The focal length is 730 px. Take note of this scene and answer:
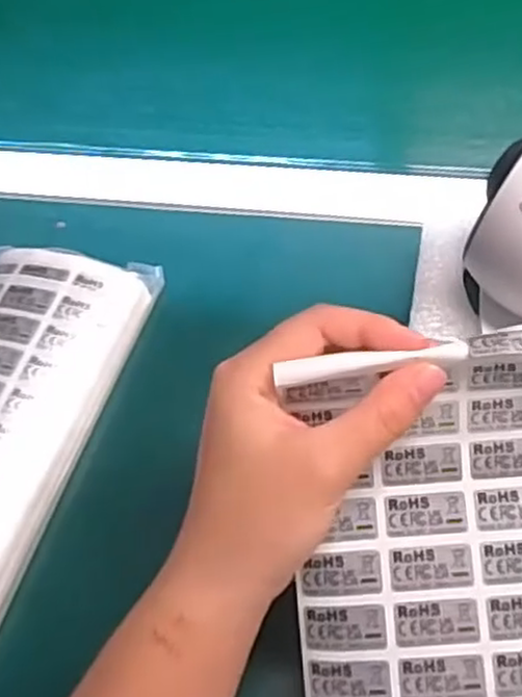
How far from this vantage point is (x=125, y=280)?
17.12 inches

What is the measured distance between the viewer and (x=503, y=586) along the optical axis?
0.944ft

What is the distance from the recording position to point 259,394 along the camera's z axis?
280mm

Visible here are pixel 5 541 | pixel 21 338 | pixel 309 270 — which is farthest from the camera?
pixel 309 270

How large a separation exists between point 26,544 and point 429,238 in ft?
0.845

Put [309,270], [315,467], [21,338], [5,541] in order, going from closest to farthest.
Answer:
[315,467], [5,541], [21,338], [309,270]

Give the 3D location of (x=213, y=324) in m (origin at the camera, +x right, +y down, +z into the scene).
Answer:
(-0.028, -0.016, 0.454)

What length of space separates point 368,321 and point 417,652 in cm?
12.4

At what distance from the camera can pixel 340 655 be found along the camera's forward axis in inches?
11.60

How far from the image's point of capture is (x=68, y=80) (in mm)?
1148

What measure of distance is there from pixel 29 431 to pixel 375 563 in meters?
0.196

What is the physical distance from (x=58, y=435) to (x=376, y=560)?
0.614 ft

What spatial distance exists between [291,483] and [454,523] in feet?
0.235

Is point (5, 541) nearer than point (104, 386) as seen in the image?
Yes

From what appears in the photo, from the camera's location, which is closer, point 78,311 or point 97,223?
point 78,311

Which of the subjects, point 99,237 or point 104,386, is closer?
point 104,386

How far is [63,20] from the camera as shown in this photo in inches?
41.64

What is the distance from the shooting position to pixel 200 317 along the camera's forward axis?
45.1 centimetres

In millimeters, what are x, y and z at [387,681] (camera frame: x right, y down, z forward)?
(48, 121, 290)

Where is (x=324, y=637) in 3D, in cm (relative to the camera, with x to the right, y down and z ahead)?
(2.5, 10.7, 29.7)

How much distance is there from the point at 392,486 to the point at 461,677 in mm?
71

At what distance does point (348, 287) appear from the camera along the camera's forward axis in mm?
465

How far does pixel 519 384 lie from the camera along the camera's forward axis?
274 mm
